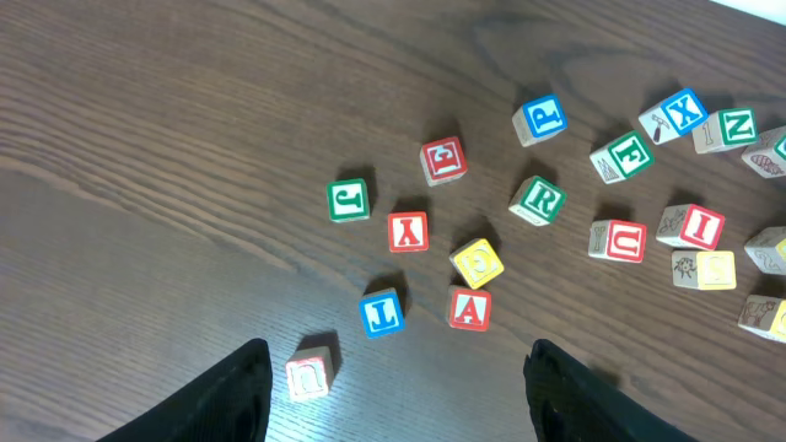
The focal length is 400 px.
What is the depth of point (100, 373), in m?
0.335
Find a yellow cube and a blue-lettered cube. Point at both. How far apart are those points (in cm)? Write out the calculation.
Yellow cube: pixel (475, 262), depth ≈ 31.2 cm
Blue-lettered cube: pixel (381, 306), depth ≈ 30.9 cm
Difference in the image plane ≈ 8.1 cm
Depth difference = 31.2 - 30.9 = 0.3 cm
Distance = sqrt(difference in the image plane^2 + depth difference^2) = sqrt(8.1^2 + 0.3^2) = 8.1 cm
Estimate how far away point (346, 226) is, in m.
0.342
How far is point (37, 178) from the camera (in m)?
0.343
